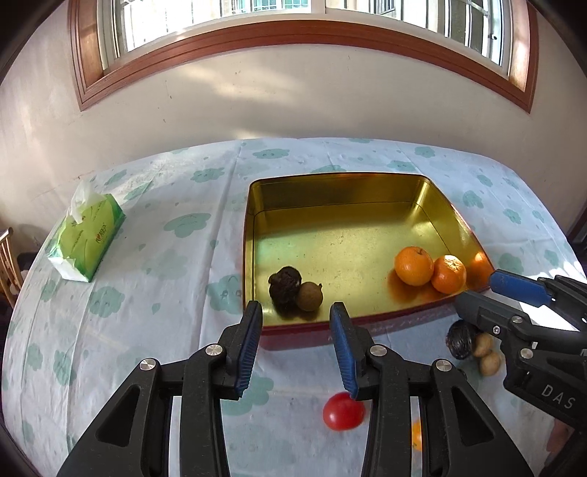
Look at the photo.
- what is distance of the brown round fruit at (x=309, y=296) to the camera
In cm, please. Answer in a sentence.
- The brown round fruit at (x=309, y=296) appears at a camera distance of 19 cm.
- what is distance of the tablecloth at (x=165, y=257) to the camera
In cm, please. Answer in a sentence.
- The tablecloth at (x=165, y=257) appears at a camera distance of 24 cm.
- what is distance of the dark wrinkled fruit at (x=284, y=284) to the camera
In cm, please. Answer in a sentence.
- The dark wrinkled fruit at (x=284, y=284) appears at a camera distance of 18 cm.
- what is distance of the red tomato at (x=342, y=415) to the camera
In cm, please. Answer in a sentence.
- The red tomato at (x=342, y=415) appears at a camera distance of 12 cm.
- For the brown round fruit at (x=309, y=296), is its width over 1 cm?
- yes
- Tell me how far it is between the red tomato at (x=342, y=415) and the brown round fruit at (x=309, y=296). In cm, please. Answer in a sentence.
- The 3D distance between the red tomato at (x=342, y=415) and the brown round fruit at (x=309, y=296) comes to 10 cm.
